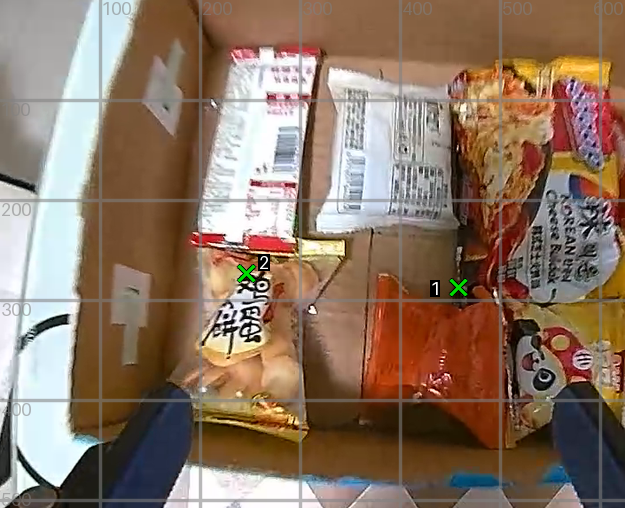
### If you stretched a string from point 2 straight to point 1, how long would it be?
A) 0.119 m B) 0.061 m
A

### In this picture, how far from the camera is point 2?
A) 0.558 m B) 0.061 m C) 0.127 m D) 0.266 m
D

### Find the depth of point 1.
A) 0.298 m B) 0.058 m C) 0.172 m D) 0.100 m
A

